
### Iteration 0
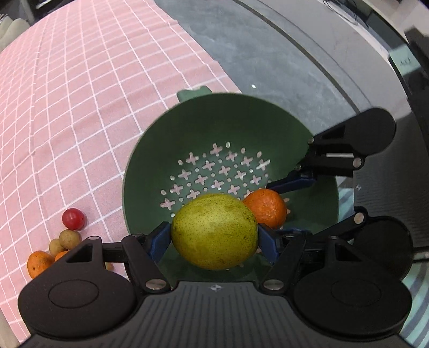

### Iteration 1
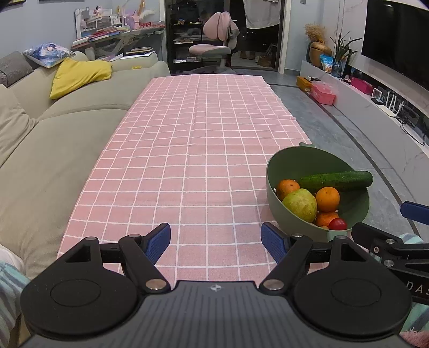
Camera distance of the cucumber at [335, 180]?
About 30 centimeters.
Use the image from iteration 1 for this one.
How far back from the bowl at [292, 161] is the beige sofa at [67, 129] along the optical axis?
About 21 centimeters.
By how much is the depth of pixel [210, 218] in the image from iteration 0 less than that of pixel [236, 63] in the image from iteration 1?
291 centimeters.
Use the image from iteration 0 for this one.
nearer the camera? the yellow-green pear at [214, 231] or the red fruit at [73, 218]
The yellow-green pear.
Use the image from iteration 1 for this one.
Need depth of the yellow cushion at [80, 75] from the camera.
About 91 centimeters.
